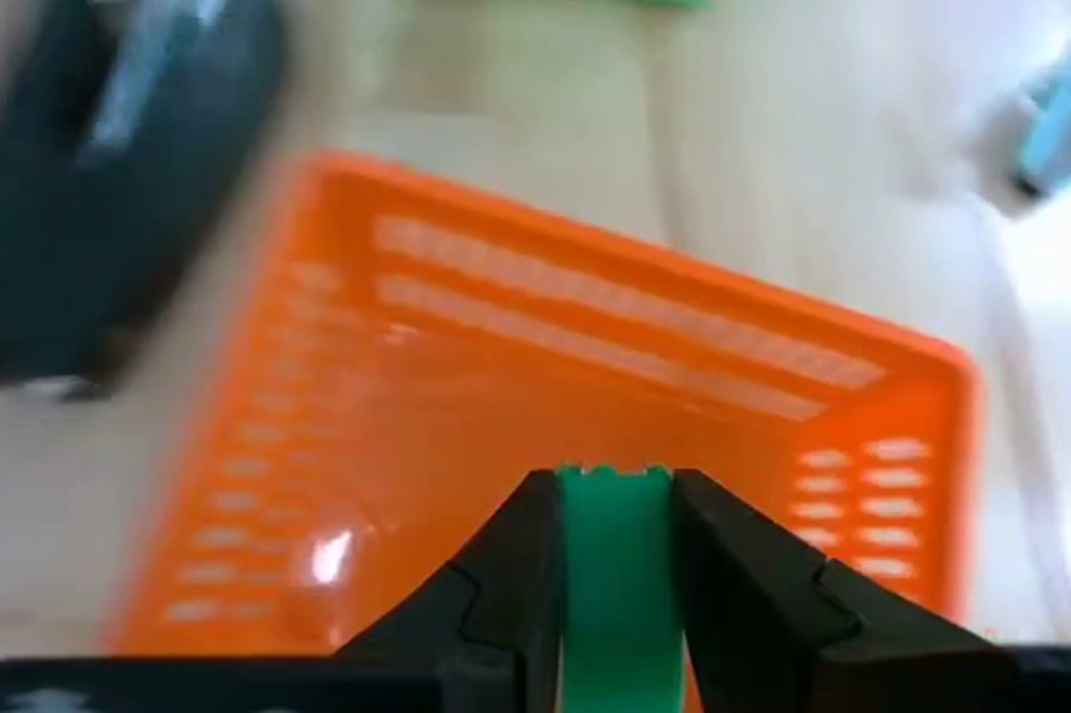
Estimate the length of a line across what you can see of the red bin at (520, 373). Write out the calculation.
True size ≈ 16.1 cm
Opposite edges: (208, 403), (982, 403)
Size in the image = 982 - 208 = 774 px
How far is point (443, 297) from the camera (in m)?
0.176
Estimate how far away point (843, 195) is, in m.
0.229
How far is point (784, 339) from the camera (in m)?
0.161
